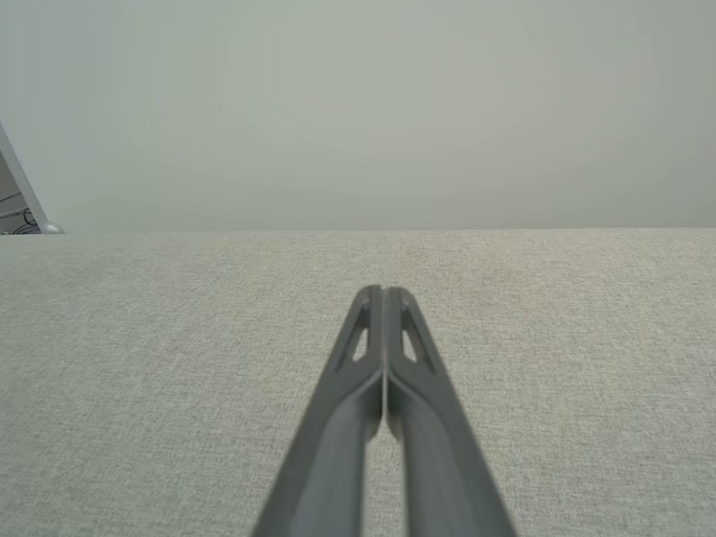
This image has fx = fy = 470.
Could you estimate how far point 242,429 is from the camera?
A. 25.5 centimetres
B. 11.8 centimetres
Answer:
A
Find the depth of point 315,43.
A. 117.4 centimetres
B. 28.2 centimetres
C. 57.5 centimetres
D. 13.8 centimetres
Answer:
C
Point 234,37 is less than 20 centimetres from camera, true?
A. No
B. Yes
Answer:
A
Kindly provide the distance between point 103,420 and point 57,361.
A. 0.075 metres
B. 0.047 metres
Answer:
A
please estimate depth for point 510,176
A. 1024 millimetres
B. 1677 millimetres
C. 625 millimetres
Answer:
C
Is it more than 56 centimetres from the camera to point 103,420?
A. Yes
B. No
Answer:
B
